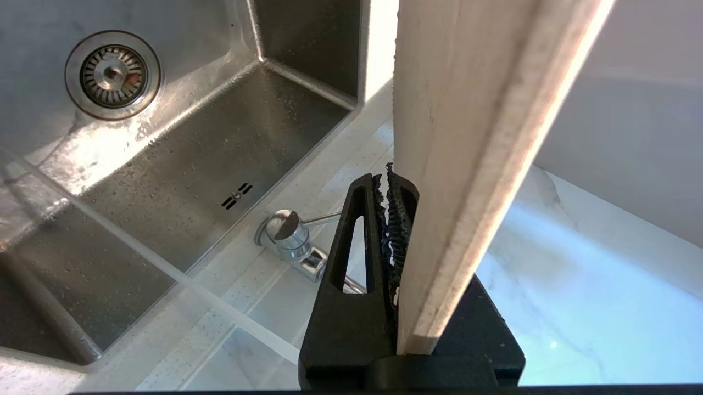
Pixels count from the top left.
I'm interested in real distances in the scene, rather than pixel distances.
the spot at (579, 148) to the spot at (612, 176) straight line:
7.5 centimetres.
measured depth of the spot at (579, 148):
63.0 centimetres.
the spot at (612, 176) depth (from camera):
62.3 centimetres.
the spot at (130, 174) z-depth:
50.5 centimetres.
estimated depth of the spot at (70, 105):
42.4 centimetres.
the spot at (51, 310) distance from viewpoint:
40.1 centimetres.
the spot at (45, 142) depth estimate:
42.1 centimetres.
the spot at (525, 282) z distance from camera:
56.1 centimetres.
